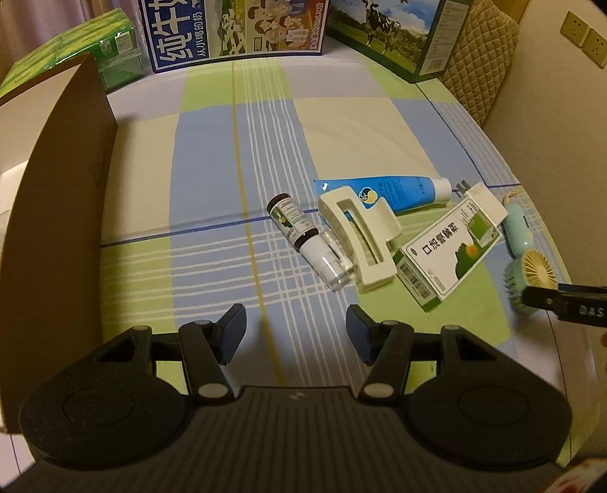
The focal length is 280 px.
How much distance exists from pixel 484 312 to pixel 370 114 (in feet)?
0.90

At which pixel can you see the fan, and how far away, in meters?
(531,271), 0.208 meters

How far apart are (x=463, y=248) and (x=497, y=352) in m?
0.17

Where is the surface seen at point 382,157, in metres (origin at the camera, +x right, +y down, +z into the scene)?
(0.096, -0.093, 0.299)

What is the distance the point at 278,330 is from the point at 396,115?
1.021 feet

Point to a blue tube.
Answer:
[394,191]

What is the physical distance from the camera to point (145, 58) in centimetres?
32.1

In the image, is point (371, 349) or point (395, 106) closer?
point (371, 349)

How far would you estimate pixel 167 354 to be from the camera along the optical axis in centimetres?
8.6

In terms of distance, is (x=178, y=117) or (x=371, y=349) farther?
(x=178, y=117)

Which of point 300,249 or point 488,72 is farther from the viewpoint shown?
point 488,72

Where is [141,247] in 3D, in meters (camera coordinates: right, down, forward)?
(-0.139, 0.006, 0.224)

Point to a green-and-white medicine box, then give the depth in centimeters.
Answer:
[449, 251], 21.4 centimeters

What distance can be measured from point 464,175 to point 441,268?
6.73 inches

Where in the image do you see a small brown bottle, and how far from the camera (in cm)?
[299,233], 22.2 cm

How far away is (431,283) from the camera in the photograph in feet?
0.65

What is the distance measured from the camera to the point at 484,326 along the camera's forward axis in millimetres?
216

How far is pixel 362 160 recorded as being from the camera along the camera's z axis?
0.29m

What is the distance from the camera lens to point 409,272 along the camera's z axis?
215 mm

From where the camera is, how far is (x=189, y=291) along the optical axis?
212 millimetres

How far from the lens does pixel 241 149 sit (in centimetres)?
28.5

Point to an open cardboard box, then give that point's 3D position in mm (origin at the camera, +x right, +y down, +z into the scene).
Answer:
(57, 212), at (-173, -21, 147)

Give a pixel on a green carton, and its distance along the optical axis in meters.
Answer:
(398, 34), 0.342 meters
